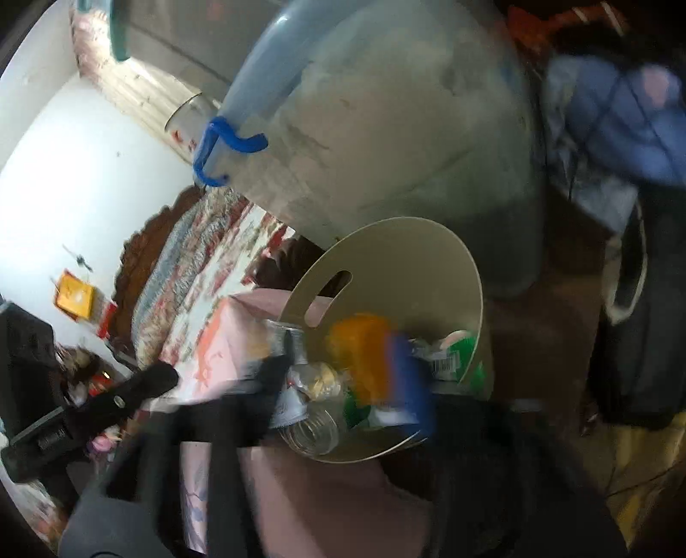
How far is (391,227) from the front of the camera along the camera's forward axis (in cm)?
23.4

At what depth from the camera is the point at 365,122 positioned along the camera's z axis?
16.1 centimetres

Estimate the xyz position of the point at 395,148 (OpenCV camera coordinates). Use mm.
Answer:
(39, -94, 176)

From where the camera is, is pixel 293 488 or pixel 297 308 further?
pixel 297 308

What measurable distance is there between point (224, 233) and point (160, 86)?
1.14 metres

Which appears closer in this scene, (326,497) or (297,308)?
(326,497)

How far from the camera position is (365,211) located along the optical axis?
0.27 metres

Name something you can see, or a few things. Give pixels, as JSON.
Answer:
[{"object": "clear plastic bottle", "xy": [313, 429]}]

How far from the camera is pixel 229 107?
0.515 ft

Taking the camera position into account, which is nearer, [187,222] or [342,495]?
[342,495]

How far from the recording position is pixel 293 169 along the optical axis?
251 millimetres

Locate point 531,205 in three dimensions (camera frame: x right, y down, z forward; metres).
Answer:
(0.197, -0.073, 0.215)

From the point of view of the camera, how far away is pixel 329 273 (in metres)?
0.29

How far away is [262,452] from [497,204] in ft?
0.93

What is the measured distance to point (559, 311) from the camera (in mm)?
249

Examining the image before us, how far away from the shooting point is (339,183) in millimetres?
242

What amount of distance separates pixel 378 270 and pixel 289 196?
14.6cm

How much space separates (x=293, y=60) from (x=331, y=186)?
145mm
